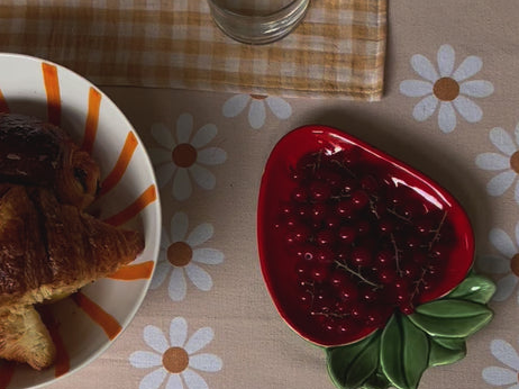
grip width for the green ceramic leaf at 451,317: 2.5 cm
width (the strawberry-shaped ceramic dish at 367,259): 13.8 cm
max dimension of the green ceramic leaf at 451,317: 5.6 cm
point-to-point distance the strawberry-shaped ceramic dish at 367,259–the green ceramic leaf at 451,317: 7.3 cm
